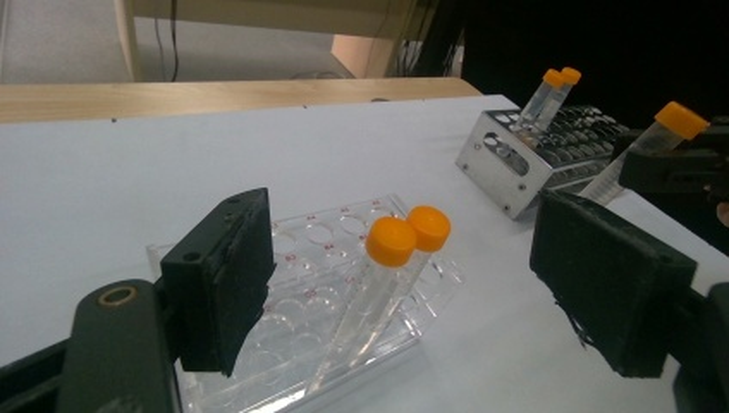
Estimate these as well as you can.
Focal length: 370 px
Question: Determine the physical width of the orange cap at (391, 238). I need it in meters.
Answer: 0.019

